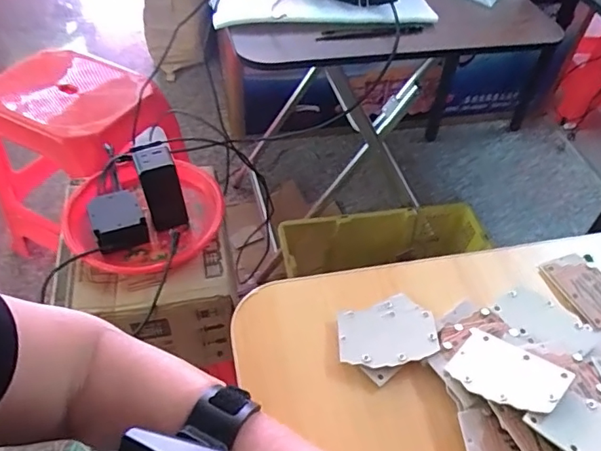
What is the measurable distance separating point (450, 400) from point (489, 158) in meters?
1.435

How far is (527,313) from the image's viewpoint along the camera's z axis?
0.470 m

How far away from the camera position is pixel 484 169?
167.2cm

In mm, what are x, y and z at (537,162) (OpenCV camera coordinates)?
(830, -221, 1742)

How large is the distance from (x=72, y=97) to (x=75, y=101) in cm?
2.7

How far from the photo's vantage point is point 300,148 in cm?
172.5

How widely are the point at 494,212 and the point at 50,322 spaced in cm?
143.6

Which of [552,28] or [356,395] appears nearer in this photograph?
[356,395]

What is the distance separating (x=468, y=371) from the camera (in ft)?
1.346

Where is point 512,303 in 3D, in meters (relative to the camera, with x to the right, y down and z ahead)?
(0.203, 0.075, 0.478)

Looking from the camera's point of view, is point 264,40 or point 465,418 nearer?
point 465,418

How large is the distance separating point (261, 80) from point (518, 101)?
3.001 ft

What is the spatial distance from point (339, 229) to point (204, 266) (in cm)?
46.6

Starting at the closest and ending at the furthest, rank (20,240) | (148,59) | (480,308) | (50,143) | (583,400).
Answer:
(583,400)
(480,308)
(50,143)
(20,240)
(148,59)

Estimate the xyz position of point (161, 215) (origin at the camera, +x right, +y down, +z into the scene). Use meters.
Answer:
(-0.215, -0.015, 0.806)

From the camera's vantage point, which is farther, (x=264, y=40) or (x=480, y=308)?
(x=264, y=40)

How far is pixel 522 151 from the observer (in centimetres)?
177.0

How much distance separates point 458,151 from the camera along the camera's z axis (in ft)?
5.628

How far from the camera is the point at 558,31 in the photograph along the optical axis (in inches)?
35.22

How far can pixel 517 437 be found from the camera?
36.8 cm

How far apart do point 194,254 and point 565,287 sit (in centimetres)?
52.7

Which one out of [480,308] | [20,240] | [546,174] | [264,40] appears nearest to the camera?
[480,308]

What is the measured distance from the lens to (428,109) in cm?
171.9
